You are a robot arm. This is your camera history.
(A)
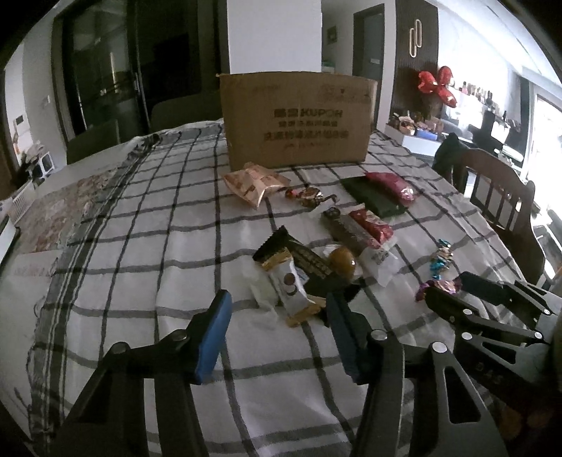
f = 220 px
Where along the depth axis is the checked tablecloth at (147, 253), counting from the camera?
19.7 cm
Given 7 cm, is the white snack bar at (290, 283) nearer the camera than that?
no
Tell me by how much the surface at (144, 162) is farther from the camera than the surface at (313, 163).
6.5 cm
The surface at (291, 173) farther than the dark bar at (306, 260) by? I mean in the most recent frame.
13.7 cm
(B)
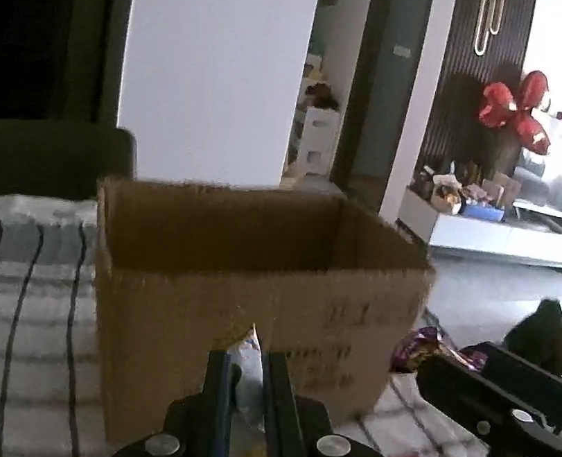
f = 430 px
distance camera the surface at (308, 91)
374.9 cm
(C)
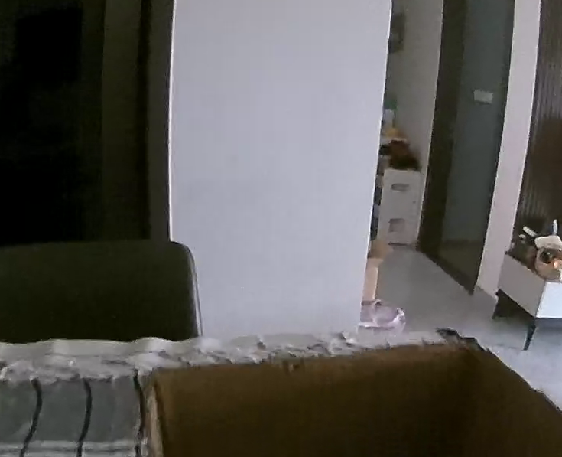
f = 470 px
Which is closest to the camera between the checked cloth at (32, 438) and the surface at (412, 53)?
the checked cloth at (32, 438)
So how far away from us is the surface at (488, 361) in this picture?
29.6 cm
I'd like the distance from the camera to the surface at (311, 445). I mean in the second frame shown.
7.7 cm
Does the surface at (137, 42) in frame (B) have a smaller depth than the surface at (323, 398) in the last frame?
no
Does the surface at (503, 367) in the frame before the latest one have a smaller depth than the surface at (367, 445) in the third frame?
yes
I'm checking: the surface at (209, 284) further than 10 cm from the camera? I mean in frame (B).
yes
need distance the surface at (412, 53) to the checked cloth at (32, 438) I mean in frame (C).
391.6 cm
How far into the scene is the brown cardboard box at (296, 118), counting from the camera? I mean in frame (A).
26.5 cm
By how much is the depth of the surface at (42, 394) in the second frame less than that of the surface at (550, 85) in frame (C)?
182.6 cm
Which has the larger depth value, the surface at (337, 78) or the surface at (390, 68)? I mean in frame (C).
the surface at (390, 68)
